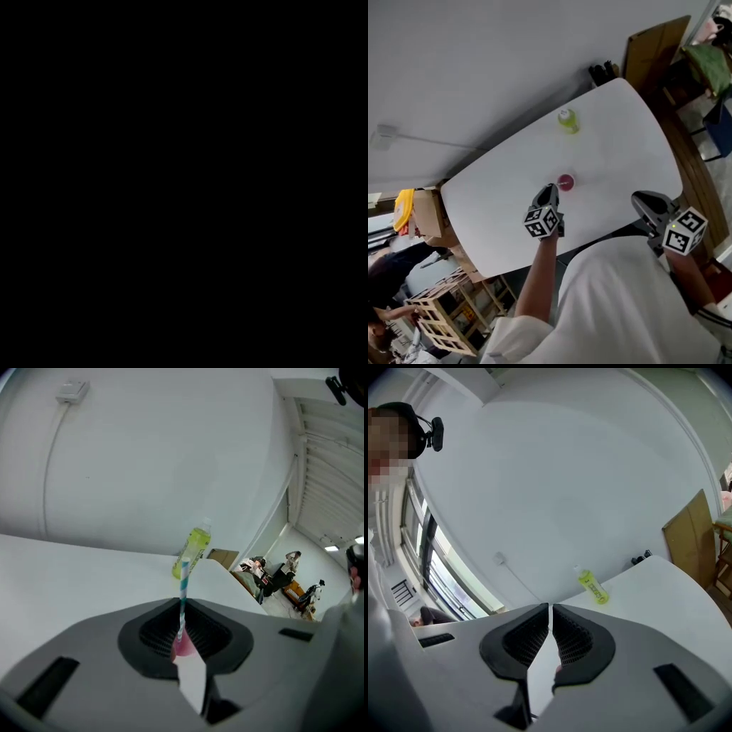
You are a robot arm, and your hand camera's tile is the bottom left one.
What's the length of the vector from the surface at x=249, y=568 to the surface at x=206, y=577? (in centimetres) Format: JSON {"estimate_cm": 210.0}
I want to know how far the surface at x=206, y=577 is from the camera. (in centimetres) Format: JSON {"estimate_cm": 43.6}
What's the distance from my viewpoint to the surface at x=210, y=517? (in centimetres) Format: JSON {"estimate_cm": 65.4}
